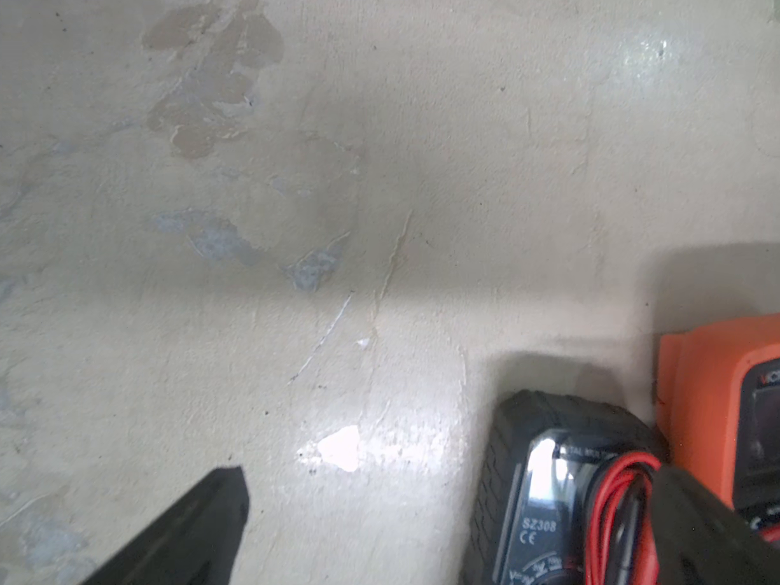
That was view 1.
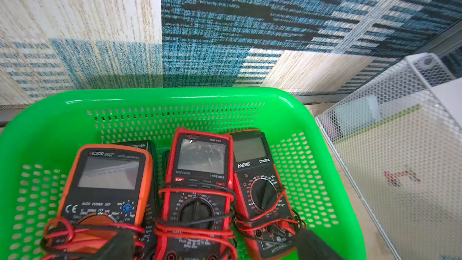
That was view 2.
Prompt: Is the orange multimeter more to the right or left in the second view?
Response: left

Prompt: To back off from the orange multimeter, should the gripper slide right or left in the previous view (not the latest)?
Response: left

